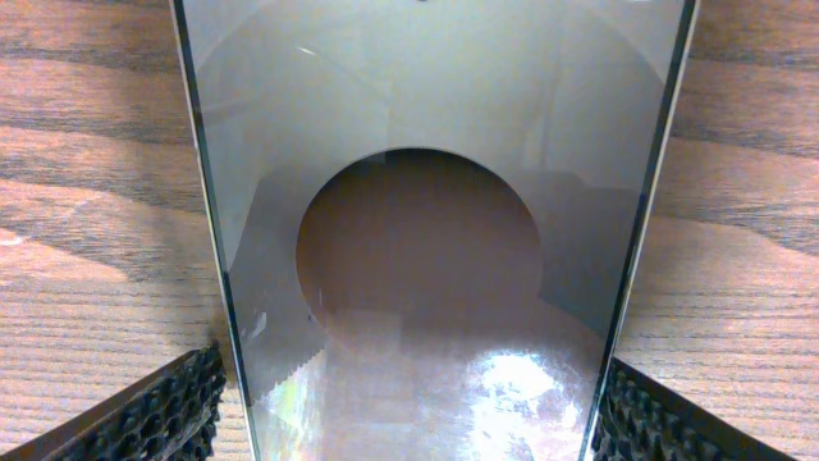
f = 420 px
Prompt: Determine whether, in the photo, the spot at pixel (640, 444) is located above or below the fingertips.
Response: below

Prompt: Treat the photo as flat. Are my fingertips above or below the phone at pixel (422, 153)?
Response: below

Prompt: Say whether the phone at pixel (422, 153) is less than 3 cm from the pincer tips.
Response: no

